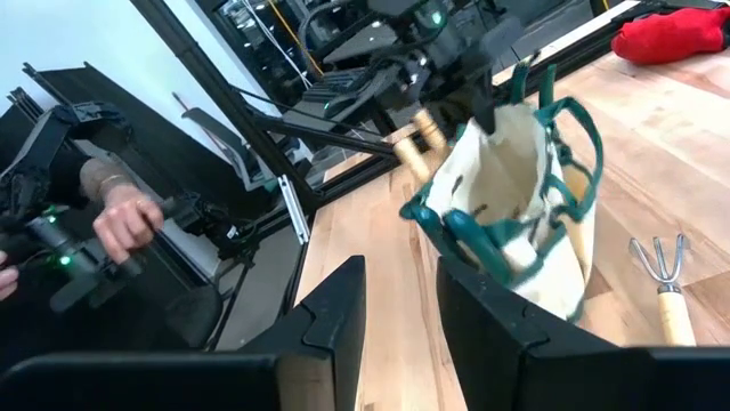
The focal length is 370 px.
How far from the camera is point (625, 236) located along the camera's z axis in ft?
1.199

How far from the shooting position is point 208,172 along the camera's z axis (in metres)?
3.097

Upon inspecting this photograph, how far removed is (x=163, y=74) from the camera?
10.308ft

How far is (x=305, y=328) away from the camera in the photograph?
0.208ft

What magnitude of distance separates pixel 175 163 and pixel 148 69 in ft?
2.977

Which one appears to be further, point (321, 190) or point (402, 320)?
point (321, 190)

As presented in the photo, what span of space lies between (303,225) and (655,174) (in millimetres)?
581

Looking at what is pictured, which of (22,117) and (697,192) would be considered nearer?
(697,192)

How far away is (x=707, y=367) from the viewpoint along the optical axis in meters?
0.035

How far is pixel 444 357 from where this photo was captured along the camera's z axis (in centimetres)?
37.6

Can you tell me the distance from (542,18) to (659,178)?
4.006 m

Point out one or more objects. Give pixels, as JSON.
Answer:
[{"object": "wooden handle", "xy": [675, 319]}]

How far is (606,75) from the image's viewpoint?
59.6cm

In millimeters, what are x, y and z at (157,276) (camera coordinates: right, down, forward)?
(-1497, 504, 2582)

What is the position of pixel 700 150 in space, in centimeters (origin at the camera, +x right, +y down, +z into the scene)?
(35.4, -5.9, 39.3)

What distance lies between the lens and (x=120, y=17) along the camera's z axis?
287.8cm

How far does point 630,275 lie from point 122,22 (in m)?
3.695

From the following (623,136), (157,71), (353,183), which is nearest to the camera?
(623,136)
